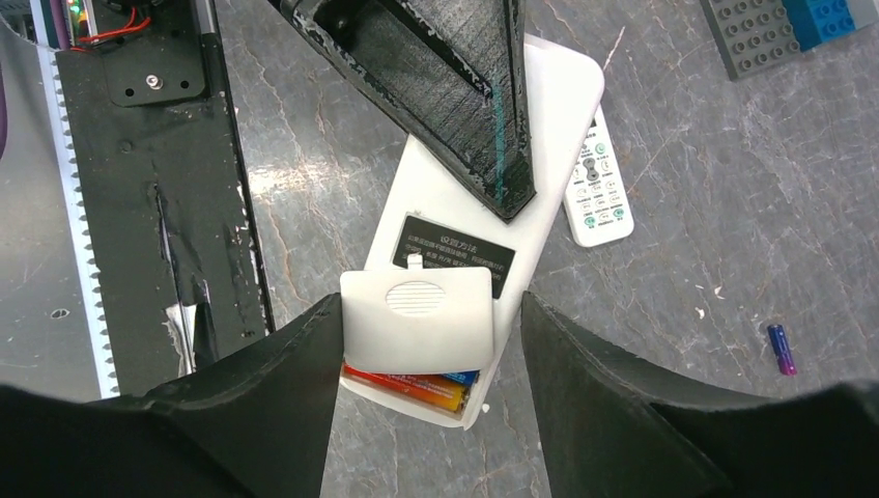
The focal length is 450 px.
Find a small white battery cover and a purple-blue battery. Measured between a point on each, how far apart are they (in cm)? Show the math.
Small white battery cover: at (416, 310), depth ≈ 14.4 cm
Purple-blue battery: at (776, 331), depth ≈ 38.5 cm
Gap in the image plane ≈ 30.6 cm
Depth gap = 38.5 − 14.4 = 24.1 cm
Total distance = √(gap in the image plane² + depth gap²) = √(30.6² + 24.1²) = 39.0 cm
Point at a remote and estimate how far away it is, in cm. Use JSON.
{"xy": [596, 201], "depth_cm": 35.4}
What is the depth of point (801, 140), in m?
0.399
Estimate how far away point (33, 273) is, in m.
0.329
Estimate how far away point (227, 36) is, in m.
0.351
